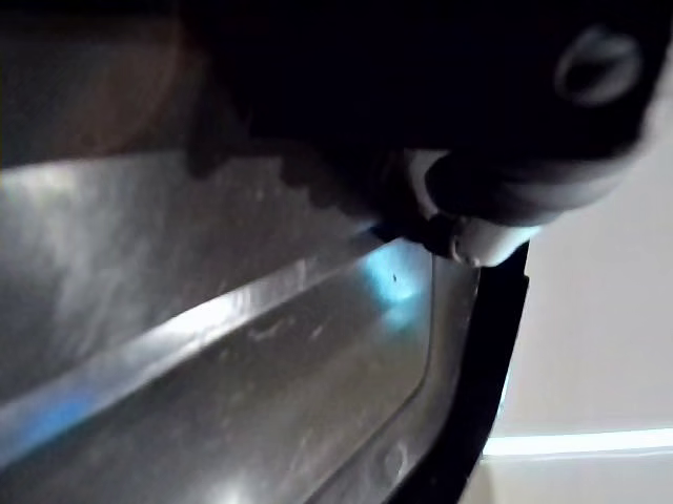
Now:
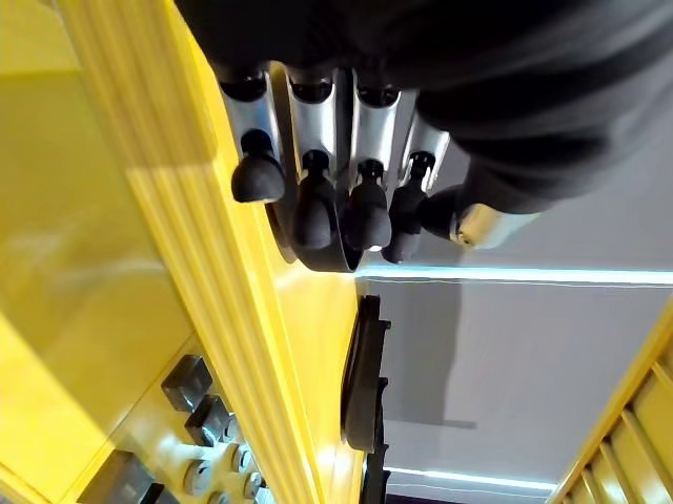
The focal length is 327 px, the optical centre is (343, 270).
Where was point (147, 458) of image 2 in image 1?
out of view
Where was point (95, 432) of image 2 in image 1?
out of view
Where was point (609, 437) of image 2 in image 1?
out of view
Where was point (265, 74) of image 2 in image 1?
moved
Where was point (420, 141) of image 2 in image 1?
moved
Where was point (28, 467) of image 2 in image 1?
out of view
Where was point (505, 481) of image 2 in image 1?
out of view
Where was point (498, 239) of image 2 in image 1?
moved
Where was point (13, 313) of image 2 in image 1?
out of view
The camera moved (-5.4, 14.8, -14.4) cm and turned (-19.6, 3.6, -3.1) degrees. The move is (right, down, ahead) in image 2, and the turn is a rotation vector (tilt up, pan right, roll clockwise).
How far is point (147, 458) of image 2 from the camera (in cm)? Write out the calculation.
Match in image 1: out of view, so can't triangulate
Depth ≈ 69.3 cm
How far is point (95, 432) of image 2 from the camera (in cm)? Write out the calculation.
Match in image 1: out of view, so can't triangulate
Depth ≈ 59.2 cm
